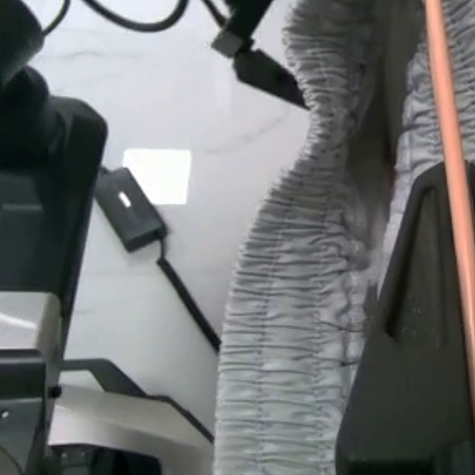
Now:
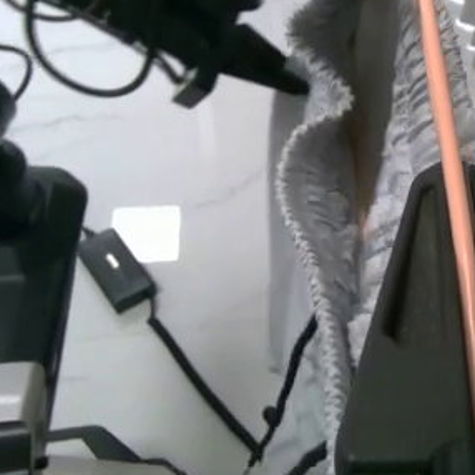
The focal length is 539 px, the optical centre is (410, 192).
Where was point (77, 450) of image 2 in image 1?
[85, 382]
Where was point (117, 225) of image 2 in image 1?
[129, 164]
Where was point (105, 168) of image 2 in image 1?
[125, 106]
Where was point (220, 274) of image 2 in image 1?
[230, 222]
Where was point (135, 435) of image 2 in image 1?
[141, 372]
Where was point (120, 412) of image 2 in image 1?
[127, 348]
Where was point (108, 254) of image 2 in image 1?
[121, 193]
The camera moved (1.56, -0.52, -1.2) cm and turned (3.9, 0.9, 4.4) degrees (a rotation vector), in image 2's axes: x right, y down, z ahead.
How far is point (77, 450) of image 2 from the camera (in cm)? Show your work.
Match in image 1: (85, 382)
Lens distortion: too large to triangulate
Depth ≈ 84.2 cm
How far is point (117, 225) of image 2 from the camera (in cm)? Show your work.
Match in image 1: (129, 164)
Lens distortion: small
With the camera's turn undone = (129, 164) rotated by (-3.9, -0.9, -4.4) degrees = (118, 223)
Parallax in y = 223 − 225 = -2 px, too small to triangulate
Depth ≈ 137.2 cm
